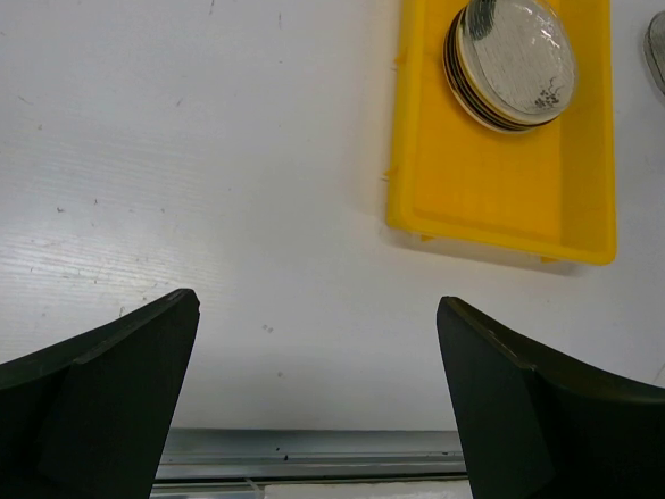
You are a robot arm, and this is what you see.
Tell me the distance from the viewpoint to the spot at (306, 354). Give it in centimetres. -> About 39.3 cm
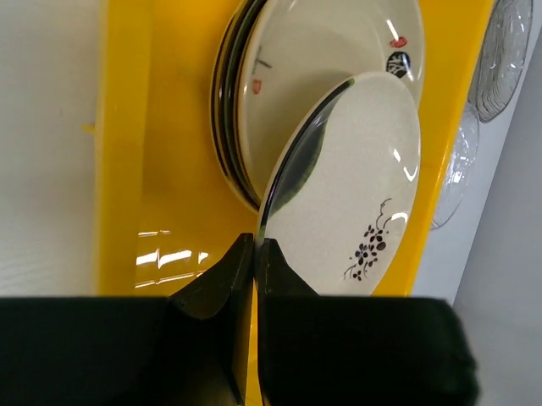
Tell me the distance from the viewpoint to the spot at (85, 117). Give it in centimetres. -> About 14.3 cm
